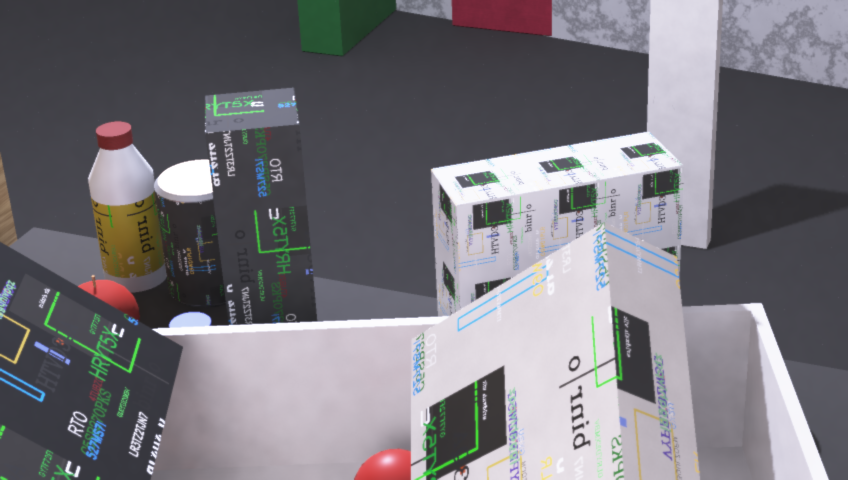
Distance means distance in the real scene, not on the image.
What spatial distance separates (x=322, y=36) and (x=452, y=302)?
3.065m

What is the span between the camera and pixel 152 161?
362.2 cm

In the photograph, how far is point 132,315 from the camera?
1.276 m

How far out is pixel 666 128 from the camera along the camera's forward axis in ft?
10.018

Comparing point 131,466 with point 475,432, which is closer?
point 475,432

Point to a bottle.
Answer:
(126, 211)

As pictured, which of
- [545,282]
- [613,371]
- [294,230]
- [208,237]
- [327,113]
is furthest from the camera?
[327,113]

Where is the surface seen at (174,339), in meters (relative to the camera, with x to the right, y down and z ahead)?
(-0.175, 0.070, 1.093)

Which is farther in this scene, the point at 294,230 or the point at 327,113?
the point at 327,113

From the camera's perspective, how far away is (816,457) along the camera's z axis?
0.938m

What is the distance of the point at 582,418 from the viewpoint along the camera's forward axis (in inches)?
30.65

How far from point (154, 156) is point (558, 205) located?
2.662 meters

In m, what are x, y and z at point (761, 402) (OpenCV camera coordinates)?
(0.230, 0.111, 1.064)

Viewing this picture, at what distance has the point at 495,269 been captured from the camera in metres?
1.098

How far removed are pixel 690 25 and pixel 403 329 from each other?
1.969 m

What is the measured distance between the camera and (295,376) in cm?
110.9

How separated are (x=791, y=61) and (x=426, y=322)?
2.949m

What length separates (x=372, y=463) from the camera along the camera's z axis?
1.052 meters
